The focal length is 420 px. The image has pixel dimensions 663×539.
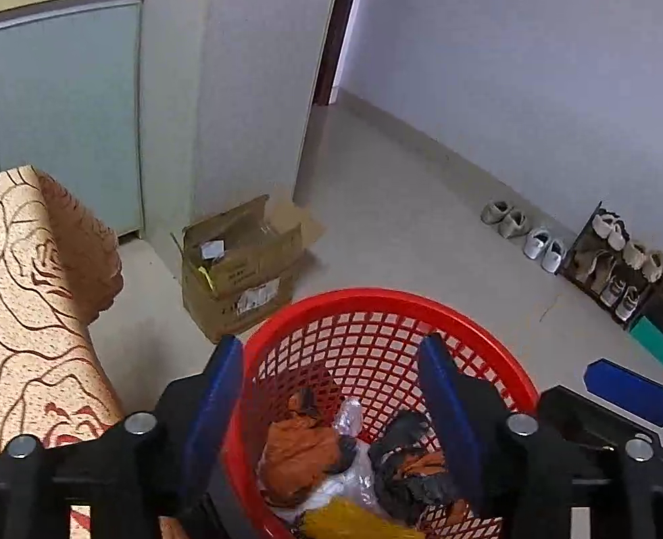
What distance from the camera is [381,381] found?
338 millimetres

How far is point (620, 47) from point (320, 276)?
142.8 centimetres

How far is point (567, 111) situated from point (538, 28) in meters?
0.369

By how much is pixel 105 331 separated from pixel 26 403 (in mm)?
880

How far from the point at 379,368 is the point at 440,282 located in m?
1.058

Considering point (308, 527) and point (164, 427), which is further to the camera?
point (308, 527)

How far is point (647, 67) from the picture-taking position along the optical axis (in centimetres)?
109.4

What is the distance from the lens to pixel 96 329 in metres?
0.935

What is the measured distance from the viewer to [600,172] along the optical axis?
1.422 m

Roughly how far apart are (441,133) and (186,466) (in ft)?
6.723

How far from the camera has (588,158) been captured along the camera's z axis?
144.1 centimetres

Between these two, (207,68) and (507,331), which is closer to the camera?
(207,68)

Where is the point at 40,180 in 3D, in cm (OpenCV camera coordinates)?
(-26.5, -7.6, 30.5)

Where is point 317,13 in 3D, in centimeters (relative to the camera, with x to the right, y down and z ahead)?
(-2.7, -53.2, 75.5)

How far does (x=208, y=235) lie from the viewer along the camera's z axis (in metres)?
0.953

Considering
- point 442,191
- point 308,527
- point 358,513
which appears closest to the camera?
point 308,527

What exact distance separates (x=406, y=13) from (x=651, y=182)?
53.87 inches

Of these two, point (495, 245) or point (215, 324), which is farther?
point (495, 245)

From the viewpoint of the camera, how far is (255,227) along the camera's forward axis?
0.997 meters

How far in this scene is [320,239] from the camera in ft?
4.460

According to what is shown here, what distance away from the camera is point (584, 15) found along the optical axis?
1.179 m

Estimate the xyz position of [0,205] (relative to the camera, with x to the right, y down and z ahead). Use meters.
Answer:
(-0.265, -0.046, 0.254)

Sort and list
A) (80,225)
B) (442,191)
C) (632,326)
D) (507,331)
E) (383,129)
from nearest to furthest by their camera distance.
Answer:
(80,225), (507,331), (632,326), (442,191), (383,129)
